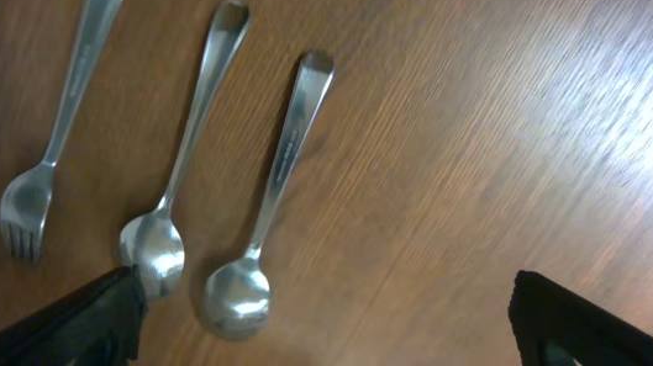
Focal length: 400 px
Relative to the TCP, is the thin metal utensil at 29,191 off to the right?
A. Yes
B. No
B
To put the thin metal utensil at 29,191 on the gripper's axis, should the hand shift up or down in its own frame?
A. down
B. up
A
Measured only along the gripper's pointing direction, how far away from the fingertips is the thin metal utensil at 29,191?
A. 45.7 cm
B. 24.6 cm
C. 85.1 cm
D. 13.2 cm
D
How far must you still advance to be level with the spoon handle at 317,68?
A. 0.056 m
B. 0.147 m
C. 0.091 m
B
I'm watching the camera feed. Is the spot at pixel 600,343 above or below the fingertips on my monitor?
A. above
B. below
B
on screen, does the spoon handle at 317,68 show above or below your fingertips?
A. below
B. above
B
